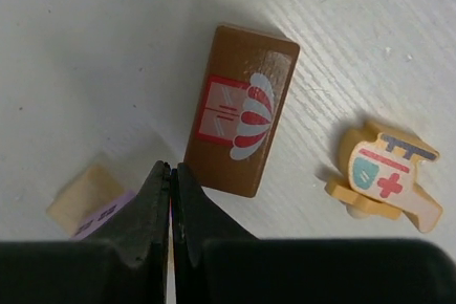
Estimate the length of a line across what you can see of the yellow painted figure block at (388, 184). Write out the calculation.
Actual size ~ 3.6 cm
Edge pixels: (379, 214), (405, 133)
Size in the image = sqrt((405 - 379)**2 + (214 - 133)**2) = 85 px
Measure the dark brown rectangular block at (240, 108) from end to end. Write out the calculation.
Actual size ~ 6.0 cm
Edge pixels: (220, 190), (259, 32)
Size in the image = sqrt((259 - 220)**2 + (190 - 32)**2) = 163 px
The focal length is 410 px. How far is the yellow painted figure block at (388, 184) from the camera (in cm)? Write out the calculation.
Distance = focal length * actual size / size in the image = 410 * 3.6 / 85 = 17.4 cm
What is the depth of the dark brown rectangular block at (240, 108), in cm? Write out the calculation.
Distance = focal length * actual size / size in the image = 410 * 6.0 / 163 = 15.1 cm
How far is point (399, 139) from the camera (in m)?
0.16
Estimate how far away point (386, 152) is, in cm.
16.1
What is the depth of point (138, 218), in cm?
9.2
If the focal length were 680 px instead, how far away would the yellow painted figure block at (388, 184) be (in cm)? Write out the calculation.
Distance = focal length * actual size / size in the image = 680 * 3.6 / 85 = 28.8 cm
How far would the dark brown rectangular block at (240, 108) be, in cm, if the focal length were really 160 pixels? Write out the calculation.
Distance = focal length * actual size / size in the image = 160 * 6.0 / 163 = 5.9 cm
